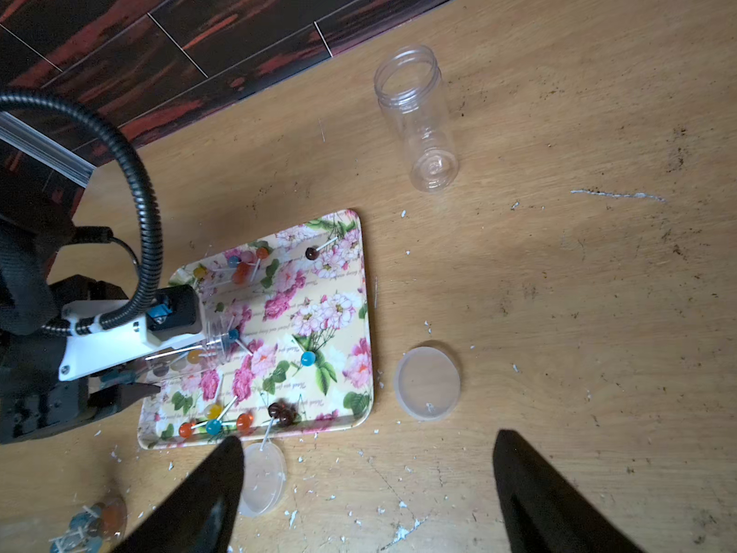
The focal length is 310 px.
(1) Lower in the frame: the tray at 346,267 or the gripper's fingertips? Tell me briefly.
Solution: The gripper's fingertips are lower in the frame.
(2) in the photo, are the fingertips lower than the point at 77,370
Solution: Yes.
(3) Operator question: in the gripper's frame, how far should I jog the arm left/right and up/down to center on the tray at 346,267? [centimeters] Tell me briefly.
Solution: Move 2.0 cm to the left and 5.6 cm down.
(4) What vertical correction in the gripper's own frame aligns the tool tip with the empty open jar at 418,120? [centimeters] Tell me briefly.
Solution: Move 8.0 cm up.
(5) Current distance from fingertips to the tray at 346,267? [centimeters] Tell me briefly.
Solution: The gap is 24.7 cm.
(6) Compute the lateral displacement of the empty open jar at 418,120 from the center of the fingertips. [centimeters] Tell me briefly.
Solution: From here, 4.3 cm to the right.
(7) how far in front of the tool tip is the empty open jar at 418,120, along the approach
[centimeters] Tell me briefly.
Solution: Around 21.8 cm forward.
